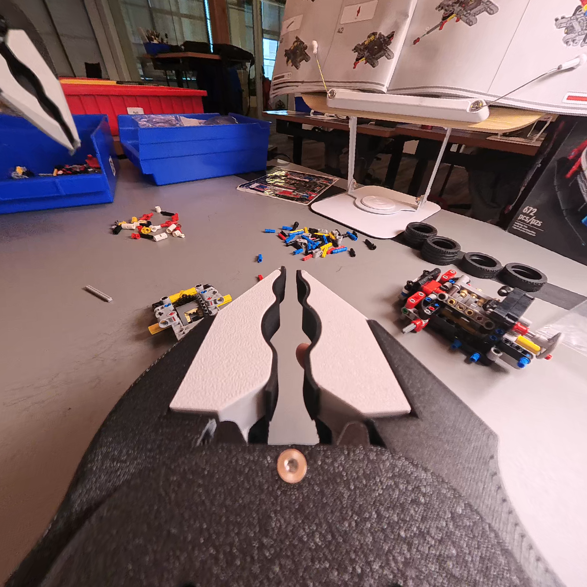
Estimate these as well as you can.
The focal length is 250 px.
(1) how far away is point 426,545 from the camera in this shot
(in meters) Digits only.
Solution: 0.040
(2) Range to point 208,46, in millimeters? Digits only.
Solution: 2637
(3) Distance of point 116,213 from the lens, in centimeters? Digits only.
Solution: 40.5
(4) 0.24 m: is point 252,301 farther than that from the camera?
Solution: No.
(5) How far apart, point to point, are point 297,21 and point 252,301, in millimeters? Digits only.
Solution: 529
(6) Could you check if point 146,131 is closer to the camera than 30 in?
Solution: Yes.
